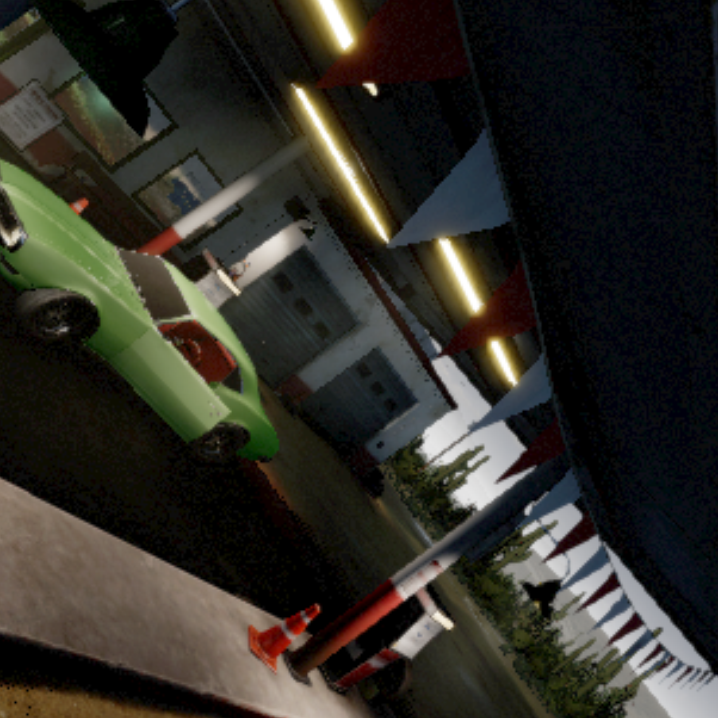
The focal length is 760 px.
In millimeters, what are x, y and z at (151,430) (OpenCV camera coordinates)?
(-2591, 973, 10411)

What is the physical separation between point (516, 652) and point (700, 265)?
47.7 m

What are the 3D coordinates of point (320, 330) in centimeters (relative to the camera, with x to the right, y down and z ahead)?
(-92, -73, 2224)

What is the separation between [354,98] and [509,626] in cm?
4027

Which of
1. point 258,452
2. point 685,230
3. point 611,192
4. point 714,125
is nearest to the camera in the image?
point 714,125

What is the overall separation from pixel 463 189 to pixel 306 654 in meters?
6.84

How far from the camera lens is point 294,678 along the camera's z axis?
7.83 metres

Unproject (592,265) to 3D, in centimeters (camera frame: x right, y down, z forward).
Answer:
(149, -58, 472)

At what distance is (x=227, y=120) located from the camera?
16281mm

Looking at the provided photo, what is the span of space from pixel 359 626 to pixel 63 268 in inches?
192

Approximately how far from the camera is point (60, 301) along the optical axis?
8.81m

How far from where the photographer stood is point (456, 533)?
8.00 metres

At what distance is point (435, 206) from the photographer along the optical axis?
2.23 m

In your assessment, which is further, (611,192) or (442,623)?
(442,623)

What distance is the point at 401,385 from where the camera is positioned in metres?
25.2

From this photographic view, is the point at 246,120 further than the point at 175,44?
Yes

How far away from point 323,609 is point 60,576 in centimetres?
638

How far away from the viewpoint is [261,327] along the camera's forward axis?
21.3 m

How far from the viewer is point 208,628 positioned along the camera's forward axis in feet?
23.1

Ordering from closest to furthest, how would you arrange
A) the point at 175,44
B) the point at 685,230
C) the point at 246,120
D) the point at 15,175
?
1. the point at 685,230
2. the point at 15,175
3. the point at 175,44
4. the point at 246,120

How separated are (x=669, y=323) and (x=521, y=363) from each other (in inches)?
206

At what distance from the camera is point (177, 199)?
16.9m

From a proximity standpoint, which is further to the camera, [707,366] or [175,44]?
[175,44]
